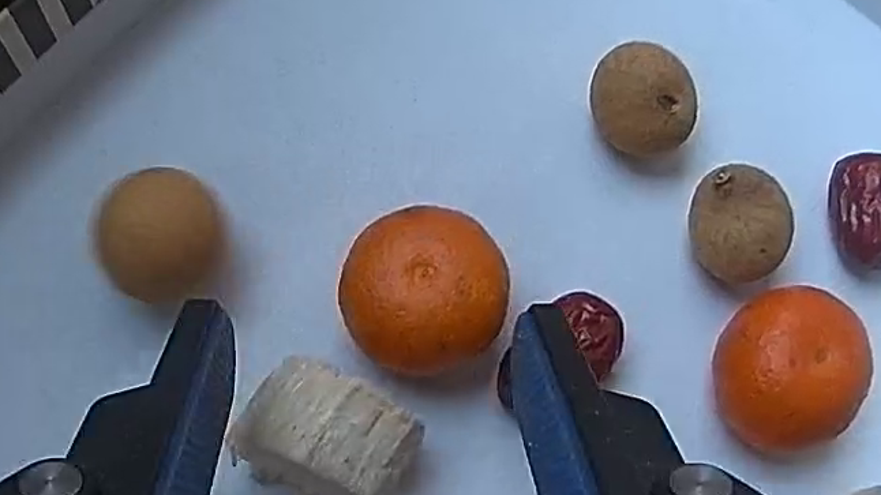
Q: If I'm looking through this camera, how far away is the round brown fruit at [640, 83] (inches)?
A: 6.7 inches
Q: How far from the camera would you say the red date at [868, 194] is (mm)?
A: 167 millimeters
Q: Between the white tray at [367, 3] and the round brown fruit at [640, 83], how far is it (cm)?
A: 6.9 centimeters
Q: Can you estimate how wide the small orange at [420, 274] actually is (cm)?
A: 3.1 centimeters
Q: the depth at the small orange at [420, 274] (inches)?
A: 5.8 inches
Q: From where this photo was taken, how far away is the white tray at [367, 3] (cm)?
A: 20.2 centimeters
